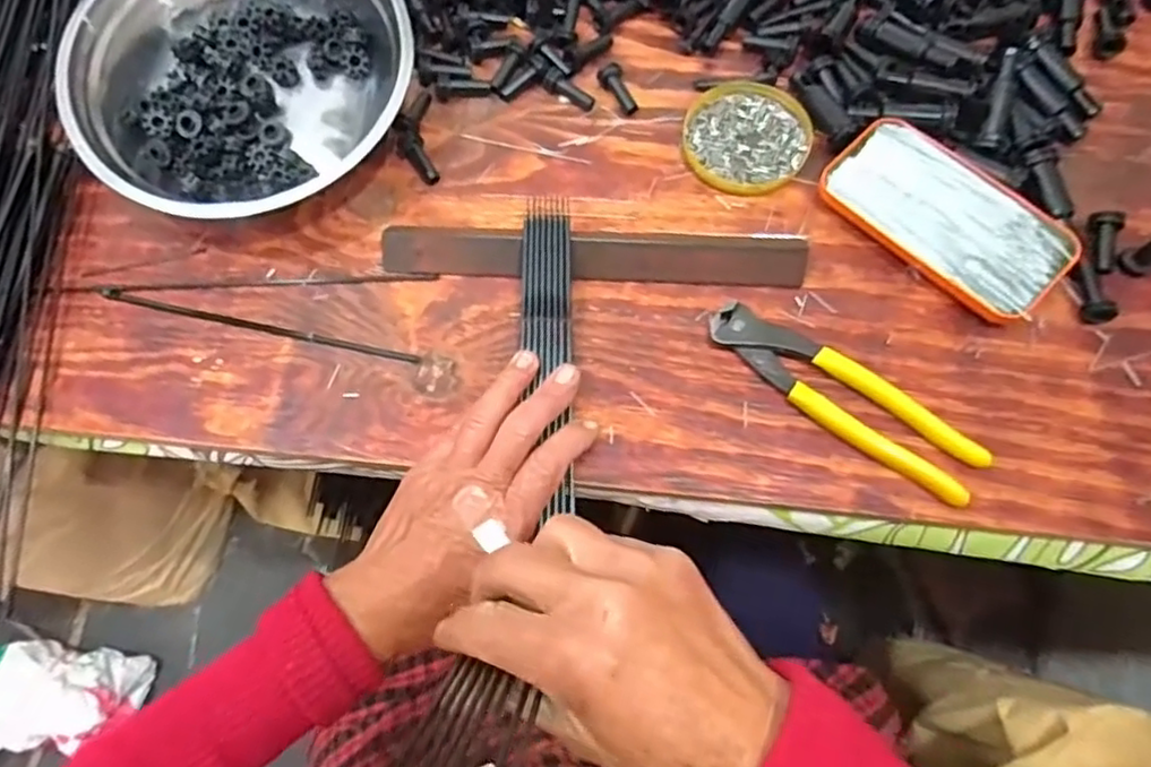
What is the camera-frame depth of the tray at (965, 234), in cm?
45.0
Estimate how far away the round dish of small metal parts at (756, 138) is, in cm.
48.7
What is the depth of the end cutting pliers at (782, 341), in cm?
41.6
